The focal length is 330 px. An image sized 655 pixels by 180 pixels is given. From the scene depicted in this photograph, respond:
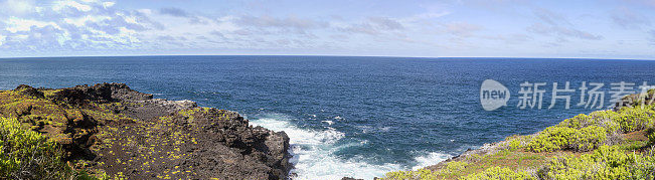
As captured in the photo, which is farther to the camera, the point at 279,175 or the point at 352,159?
the point at 352,159

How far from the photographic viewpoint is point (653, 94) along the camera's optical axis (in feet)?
134

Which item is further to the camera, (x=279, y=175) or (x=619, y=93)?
(x=619, y=93)

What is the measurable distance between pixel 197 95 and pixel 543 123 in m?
58.9

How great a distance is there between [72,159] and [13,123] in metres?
8.14

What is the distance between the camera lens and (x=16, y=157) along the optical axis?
922 cm

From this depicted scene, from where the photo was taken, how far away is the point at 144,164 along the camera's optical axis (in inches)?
766

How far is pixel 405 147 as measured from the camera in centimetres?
3516

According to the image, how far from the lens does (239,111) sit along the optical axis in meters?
49.7

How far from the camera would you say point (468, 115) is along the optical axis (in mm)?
50826

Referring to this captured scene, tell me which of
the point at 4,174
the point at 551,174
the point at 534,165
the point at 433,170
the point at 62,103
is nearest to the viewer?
the point at 4,174

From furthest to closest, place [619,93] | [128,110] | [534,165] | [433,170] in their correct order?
[619,93] > [128,110] > [433,170] > [534,165]

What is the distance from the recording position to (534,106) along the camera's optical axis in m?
60.0

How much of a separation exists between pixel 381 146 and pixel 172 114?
2103cm

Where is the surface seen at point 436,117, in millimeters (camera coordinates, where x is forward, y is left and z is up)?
(49385, -15637, -4011)

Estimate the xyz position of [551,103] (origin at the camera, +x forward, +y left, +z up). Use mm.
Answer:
(62247, -39754, -2404)

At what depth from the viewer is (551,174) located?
1341 centimetres

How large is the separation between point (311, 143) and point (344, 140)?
12.5 feet

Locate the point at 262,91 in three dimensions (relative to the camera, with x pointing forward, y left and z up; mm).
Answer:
(72074, 14776, -267)

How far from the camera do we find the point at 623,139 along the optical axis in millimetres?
21061

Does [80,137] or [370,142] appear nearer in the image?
[80,137]

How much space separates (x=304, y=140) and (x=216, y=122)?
456 inches

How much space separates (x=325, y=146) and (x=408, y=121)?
54.1 ft
